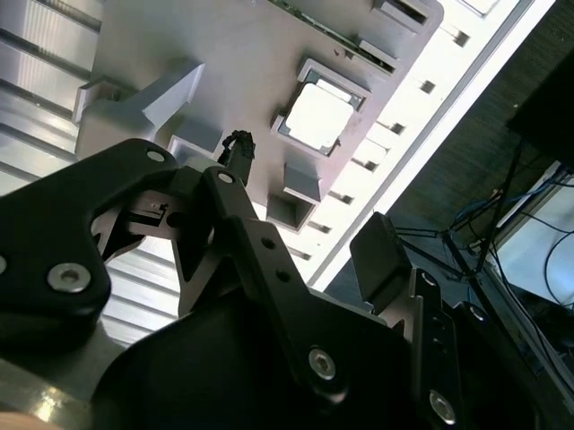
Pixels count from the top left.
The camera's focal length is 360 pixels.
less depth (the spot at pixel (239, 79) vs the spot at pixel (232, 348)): the spot at pixel (232, 348)
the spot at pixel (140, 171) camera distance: 10 centimeters
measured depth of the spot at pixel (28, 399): 5 centimeters
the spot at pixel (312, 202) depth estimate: 29 centimeters
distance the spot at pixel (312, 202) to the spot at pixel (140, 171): 20 centimeters
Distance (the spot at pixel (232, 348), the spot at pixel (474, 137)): 131 centimeters
